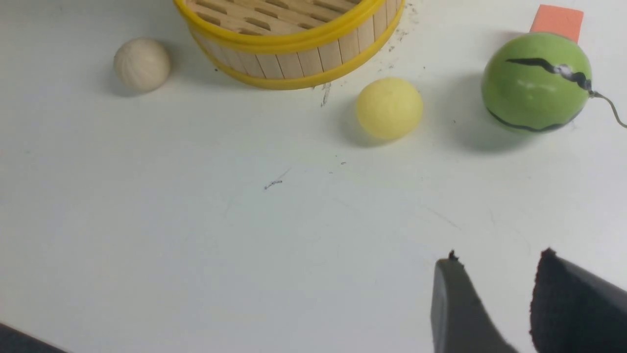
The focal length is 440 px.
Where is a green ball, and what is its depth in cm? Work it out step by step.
Position in the image: (536, 84)
Endpoints: (535, 32), (538, 131)
Size in the image = √((538 − 535)² + (131 − 32)²) = 99 px
Real size ≈ 7.0 cm
Distance from the camera = focal length × real size / size in the image = 440 × 7.0 / 99 = 31.1 cm
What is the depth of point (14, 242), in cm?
40.0
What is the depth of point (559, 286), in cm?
9.4
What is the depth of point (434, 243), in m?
0.34
